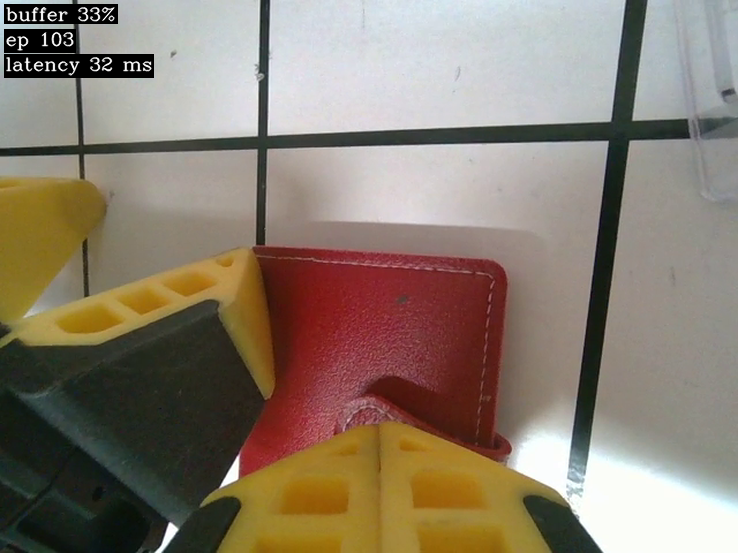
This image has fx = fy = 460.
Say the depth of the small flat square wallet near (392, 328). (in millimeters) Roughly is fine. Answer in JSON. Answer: {"value_mm": 115}
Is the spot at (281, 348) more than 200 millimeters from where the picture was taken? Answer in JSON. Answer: {"value": false}
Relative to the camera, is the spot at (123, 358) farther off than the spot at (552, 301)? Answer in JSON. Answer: {"value": false}
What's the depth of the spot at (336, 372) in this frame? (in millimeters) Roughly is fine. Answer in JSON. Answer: {"value_mm": 126}
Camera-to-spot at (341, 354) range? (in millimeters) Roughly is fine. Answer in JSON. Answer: {"value_mm": 124}
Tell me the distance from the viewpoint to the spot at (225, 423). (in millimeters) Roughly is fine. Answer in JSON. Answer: {"value_mm": 110}
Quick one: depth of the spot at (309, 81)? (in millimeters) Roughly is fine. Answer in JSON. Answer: {"value_mm": 133}
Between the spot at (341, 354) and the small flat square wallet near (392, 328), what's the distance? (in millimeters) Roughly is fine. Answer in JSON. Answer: {"value_mm": 18}
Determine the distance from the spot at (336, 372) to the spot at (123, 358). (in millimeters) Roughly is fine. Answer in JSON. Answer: {"value_mm": 57}
